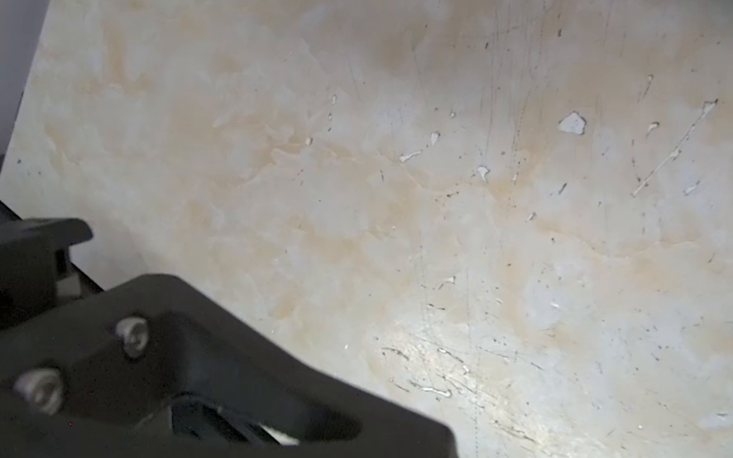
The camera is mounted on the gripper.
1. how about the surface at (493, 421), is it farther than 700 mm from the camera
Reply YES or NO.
NO
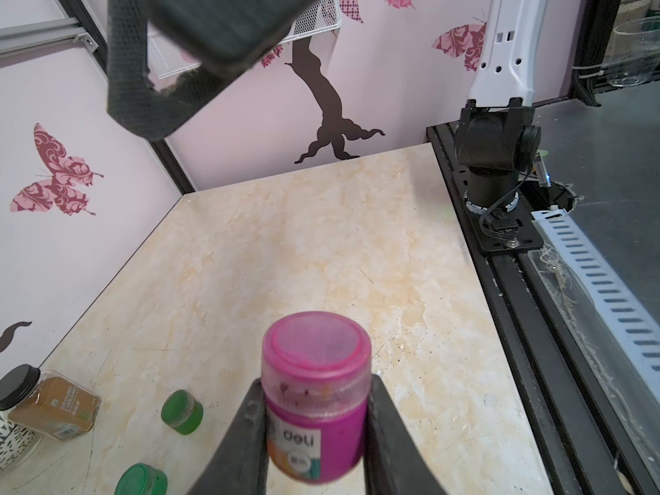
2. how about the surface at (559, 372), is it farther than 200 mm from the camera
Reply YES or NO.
YES
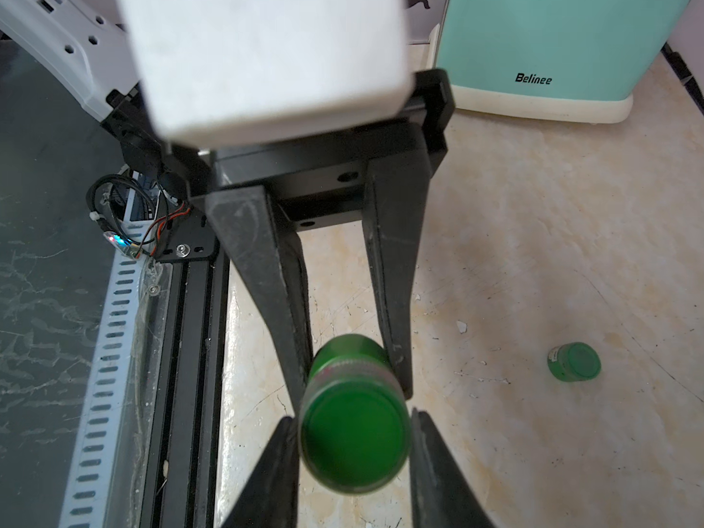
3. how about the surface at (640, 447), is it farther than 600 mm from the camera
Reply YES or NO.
NO
